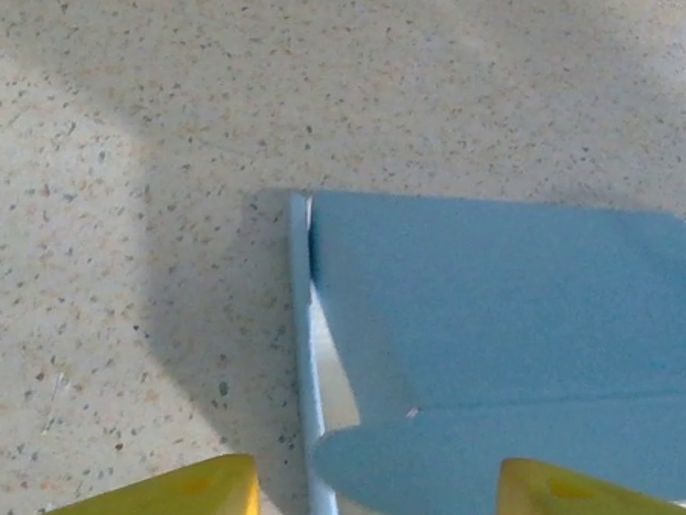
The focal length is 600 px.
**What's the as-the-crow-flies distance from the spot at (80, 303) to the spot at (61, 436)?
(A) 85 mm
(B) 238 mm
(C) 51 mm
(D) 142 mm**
C

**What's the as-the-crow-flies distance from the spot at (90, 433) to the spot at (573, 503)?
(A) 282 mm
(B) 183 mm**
B

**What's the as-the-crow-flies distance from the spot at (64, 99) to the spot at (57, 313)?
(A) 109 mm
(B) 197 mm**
A

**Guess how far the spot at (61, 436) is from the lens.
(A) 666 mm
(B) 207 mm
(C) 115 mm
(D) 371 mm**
B

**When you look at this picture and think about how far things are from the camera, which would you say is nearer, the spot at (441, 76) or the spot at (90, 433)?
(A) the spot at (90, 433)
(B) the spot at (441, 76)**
A

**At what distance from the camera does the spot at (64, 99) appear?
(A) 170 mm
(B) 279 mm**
B

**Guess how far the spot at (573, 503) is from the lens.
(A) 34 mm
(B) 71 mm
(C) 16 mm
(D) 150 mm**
B

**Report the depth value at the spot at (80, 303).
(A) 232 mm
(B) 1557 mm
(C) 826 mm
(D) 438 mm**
A

